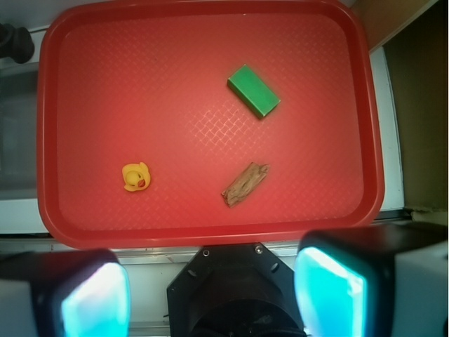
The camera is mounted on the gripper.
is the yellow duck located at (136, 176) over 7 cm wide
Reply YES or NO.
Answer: NO
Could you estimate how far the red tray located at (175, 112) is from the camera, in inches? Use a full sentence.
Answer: Looking through the camera, the red tray located at (175, 112) is about 10.8 in away.
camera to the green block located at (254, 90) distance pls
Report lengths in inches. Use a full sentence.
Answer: Relative to the camera, the green block located at (254, 90) sits at a depth of 10.5 in.
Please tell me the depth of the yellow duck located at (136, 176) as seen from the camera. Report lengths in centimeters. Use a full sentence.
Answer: The yellow duck located at (136, 176) is at a depth of 26.3 cm.
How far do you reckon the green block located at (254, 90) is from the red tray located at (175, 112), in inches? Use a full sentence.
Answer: A string stretched from the green block located at (254, 90) to the red tray located at (175, 112) would measure 3.8 in.
